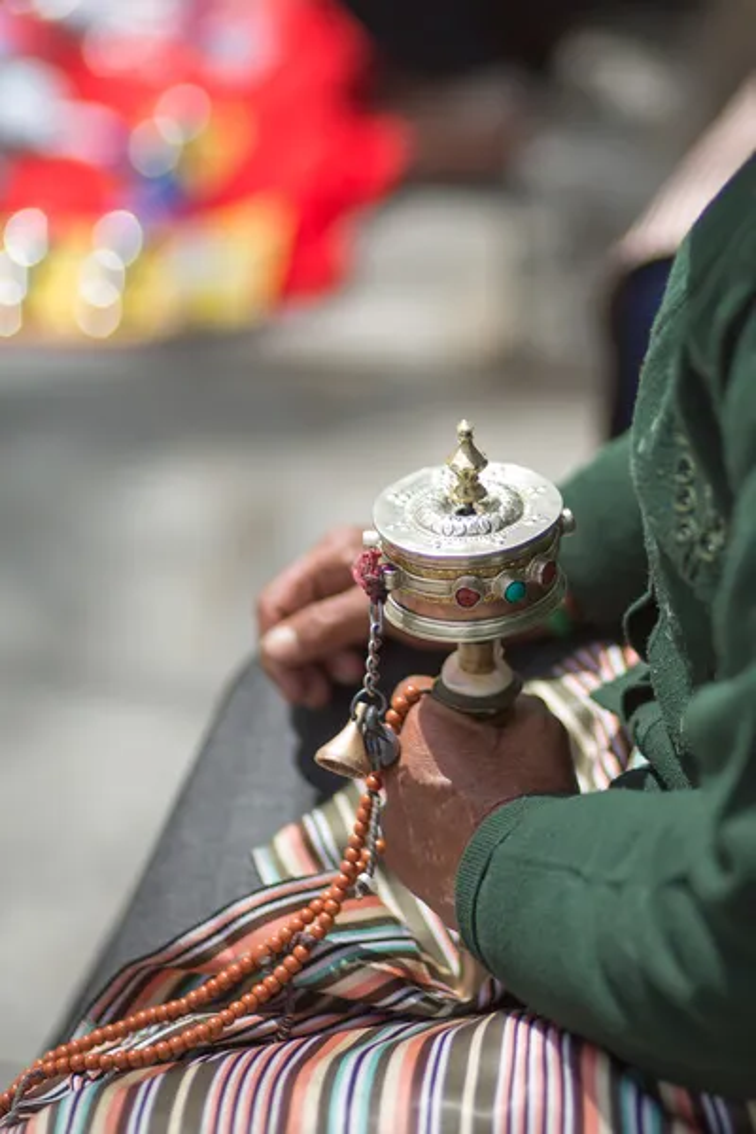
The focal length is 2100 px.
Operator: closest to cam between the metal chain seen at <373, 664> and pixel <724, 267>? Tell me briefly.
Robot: Going with pixel <724, 267>.
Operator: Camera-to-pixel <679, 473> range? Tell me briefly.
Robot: It's roughly 84.7 centimetres from the lens.
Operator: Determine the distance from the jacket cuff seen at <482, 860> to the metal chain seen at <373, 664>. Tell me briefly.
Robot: roughly 10.8 centimetres
